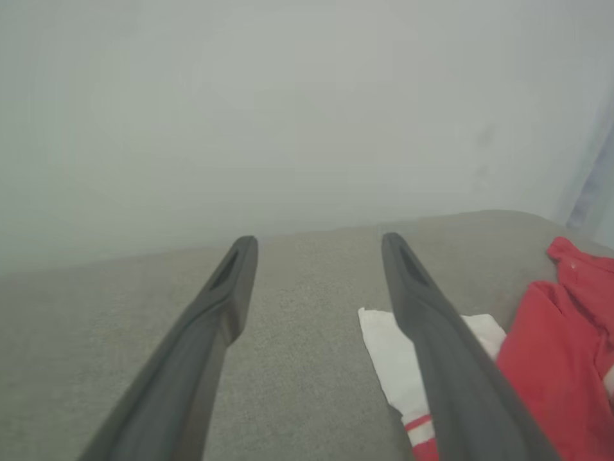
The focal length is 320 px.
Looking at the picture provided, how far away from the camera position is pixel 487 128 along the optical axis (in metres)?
0.702

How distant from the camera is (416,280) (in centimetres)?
8.3

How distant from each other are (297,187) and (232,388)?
0.430 meters

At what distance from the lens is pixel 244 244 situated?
3.98 inches

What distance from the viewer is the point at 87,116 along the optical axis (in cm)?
45.4

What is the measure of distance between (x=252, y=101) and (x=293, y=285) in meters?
0.331

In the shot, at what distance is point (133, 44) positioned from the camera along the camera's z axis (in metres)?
0.432

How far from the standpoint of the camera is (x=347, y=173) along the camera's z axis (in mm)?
636

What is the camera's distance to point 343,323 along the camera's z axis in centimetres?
28.9

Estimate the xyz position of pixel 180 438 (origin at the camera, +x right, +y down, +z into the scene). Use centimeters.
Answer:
(-2.3, 3.8, 5.8)

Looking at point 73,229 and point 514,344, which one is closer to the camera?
point 514,344

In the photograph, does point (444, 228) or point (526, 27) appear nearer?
point (444, 228)

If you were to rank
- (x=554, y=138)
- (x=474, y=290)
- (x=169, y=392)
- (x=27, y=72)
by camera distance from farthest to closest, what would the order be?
(x=554, y=138) > (x=27, y=72) > (x=474, y=290) > (x=169, y=392)

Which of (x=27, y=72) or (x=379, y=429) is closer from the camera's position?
(x=379, y=429)

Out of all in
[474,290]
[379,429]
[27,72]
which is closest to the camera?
[379,429]

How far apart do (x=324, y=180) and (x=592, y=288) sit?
45.1 centimetres

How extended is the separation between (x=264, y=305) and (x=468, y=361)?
10.38 inches

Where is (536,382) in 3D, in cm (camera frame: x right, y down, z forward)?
(16.6, 11.1, 21.2)

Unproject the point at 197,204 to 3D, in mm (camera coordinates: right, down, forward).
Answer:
(-190, -45, 564)

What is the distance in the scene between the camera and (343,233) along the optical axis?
458mm

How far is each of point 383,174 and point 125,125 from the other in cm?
47.3

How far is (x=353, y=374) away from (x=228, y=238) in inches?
16.55

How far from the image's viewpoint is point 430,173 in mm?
709
